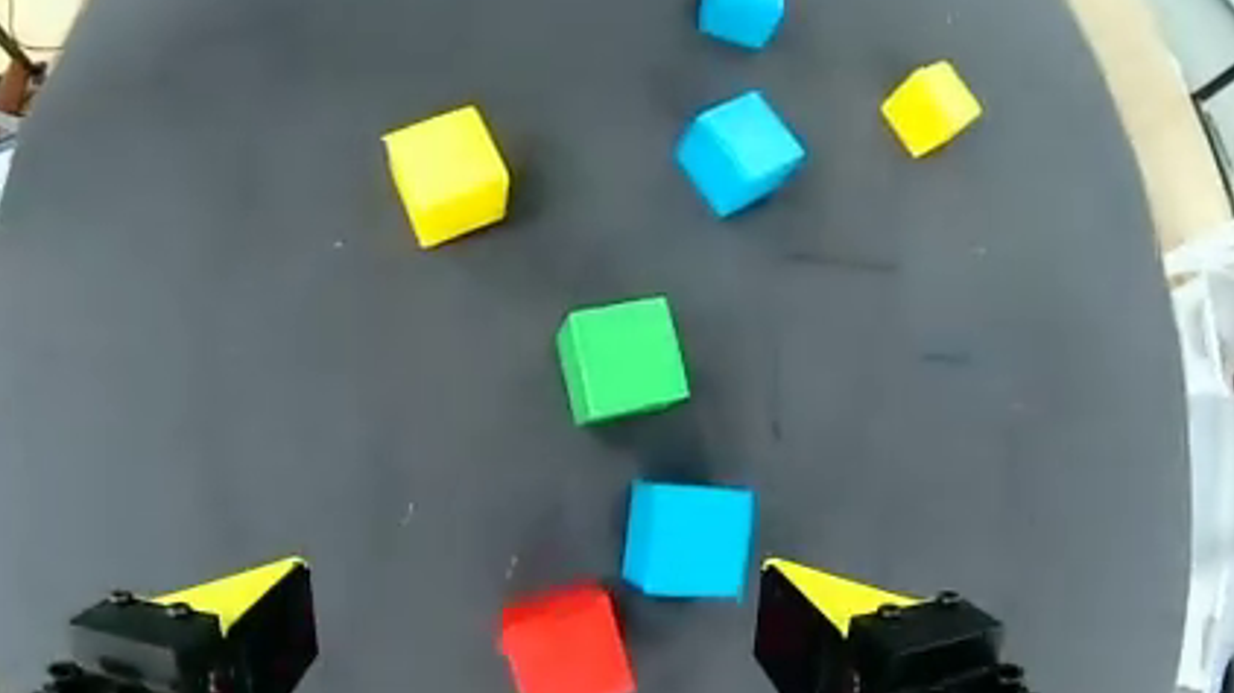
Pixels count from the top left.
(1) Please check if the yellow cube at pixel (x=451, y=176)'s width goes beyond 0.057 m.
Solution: No.
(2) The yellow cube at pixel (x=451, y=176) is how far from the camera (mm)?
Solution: About 177 mm.
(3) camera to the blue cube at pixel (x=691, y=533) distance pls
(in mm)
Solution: About 160 mm.
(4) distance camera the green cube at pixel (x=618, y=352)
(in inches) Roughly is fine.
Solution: About 7 in.
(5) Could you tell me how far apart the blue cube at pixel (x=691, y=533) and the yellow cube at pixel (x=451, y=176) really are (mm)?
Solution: About 123 mm.
